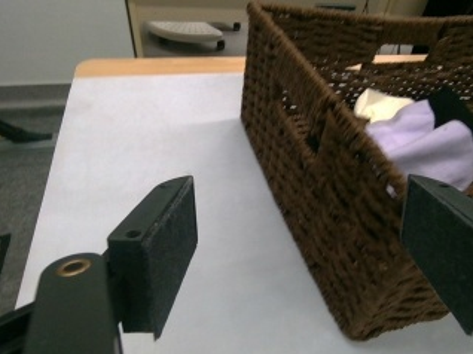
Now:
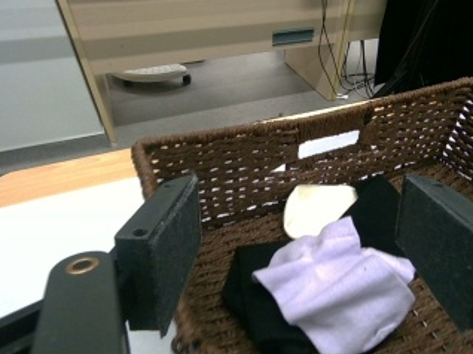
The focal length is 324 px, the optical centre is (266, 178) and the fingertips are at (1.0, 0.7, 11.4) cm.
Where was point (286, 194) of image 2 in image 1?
[356, 94]
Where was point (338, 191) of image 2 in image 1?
[402, 101]
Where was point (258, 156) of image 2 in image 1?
[341, 48]
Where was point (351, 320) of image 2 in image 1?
[426, 175]
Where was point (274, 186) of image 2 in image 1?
[348, 83]
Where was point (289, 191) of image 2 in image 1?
[359, 92]
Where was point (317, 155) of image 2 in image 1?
[389, 63]
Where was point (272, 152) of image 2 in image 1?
[355, 47]
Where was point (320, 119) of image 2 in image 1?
[402, 22]
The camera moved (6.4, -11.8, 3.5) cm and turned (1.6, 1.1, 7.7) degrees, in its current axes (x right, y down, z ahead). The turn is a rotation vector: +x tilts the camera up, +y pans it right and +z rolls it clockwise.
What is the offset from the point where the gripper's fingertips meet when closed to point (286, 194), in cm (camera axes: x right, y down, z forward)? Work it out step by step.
Same point in image 1: (356, 94)
Lens distortion: small
Without the rotation = (356, 94) rotated by (-1.6, -1.1, -7.7) degrees = (337, 93)
Disparity in y = 93 − 194 = -101 px
Pixels from centre = 93 − 178 = -85 px
Depth = (focal length × move down − pixels from centre × move ahead) / disparity = (324 × (-11.8) − (-85) × 3.5) / (-101) = (-3823.2 − (-297.5)) / (-101) = -3525.7 / (-101) = 34.9 cm
Right of the camera = (x − centre x) × depth / focal length = (286 − 266) × 34.9 / 324 = 2.2 cm
Down from the camera = (y − centre y) × depth / focal length = (194 − 178) × 34.9 / 324 = 1.7 cm
From the fingertips = (right, down, depth) − fingertips = (2.2, 1.7, 34.9) − (1.0, 0.7, 11.4) = (1.2, 1.0, 23.5) cm
Would the fingertips close on that exact spot? no
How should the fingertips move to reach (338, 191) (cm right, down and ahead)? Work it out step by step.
Same point in image 1: (402, 101)
Lens distortion: small
Without the rotation = (402, 101) rotated by (-1.6, -1.1, -7.7) degrees = (383, 94)
Disparity in y = 94 − 191 = -97 px
Pixels from centre = 94 − 178 = -84 px
Depth = (focal length × move down − pixels from centre × move ahead) / disparity = (324 × (-11.8) − (-84) × 3.5) / (-97) = (-3823.2 − (-294)) / (-97) = -3529.2 / (-97) = 36.4 cm
Right of the camera = (x − centre x) × depth / focal length = (338 − 266) × 36.4 / 324 = 8.1 cm
Down from the camera = (y − centre y) × depth / focal length = (191 − 178) × 36.4 / 324 = 1.5 cm
From the fingertips = (right, down, depth) − fingertips = (8.1, 1.5, 36.4) − (1.0, 0.7, 11.4) = (7.1, 0.8, 25.0) cm
Would the fingertips close on that exact spot? no
